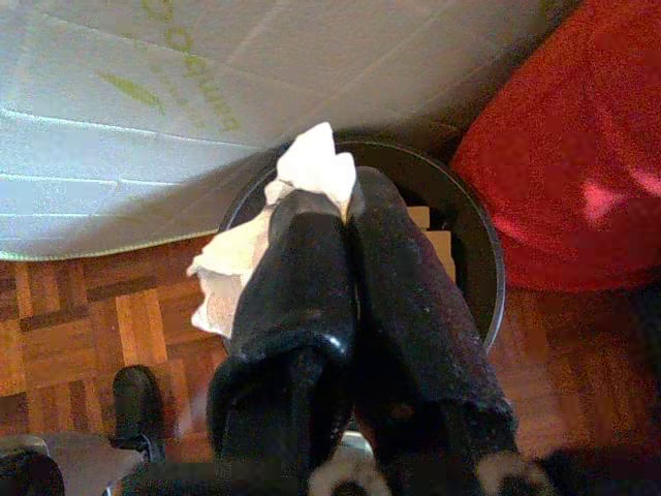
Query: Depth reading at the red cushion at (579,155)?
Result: 0.281 metres
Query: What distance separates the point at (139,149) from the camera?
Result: 0.347 metres
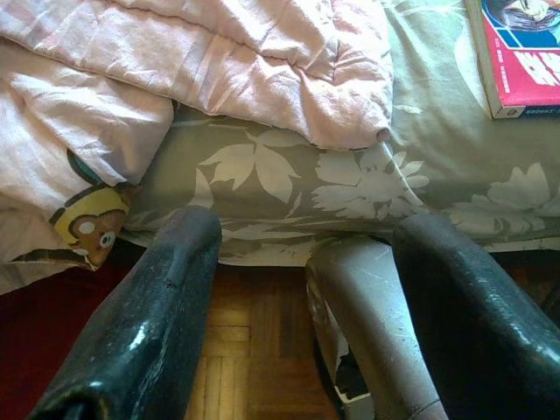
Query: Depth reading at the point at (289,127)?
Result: 0.244 metres
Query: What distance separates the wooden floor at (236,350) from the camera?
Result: 0.622 metres
